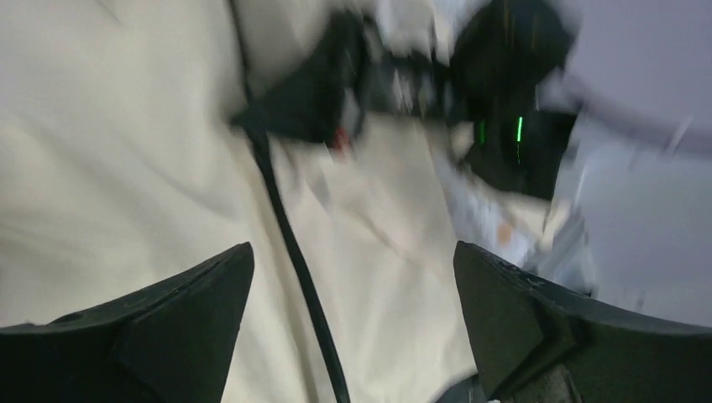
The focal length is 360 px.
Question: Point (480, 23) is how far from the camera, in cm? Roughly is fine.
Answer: 23 centimeters

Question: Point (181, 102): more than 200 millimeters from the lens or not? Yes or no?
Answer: yes

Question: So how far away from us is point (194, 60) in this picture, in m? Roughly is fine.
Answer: 0.28 meters

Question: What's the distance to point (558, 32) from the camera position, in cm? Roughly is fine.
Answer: 21 centimeters

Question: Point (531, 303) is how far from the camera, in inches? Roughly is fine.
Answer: 3 inches

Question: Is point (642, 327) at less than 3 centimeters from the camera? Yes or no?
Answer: no

